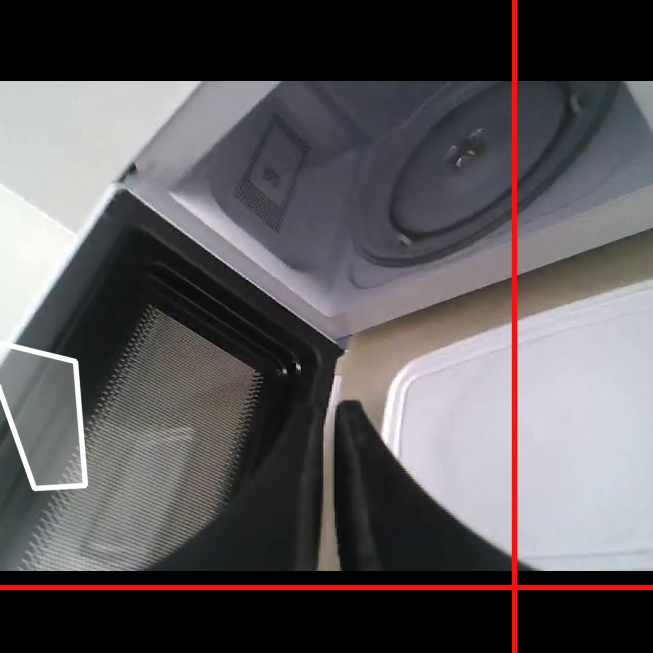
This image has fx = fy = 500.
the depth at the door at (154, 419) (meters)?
about 0.343 metres
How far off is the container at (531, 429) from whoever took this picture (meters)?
about 0.238 metres
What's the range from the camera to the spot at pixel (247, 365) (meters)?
about 0.409 metres
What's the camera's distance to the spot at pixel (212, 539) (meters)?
about 0.065 metres
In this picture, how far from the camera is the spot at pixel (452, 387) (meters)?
about 0.289 metres
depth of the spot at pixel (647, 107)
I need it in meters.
about 0.244 metres
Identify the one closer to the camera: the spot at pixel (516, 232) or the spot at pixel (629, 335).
the spot at pixel (629, 335)
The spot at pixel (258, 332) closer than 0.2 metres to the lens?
no
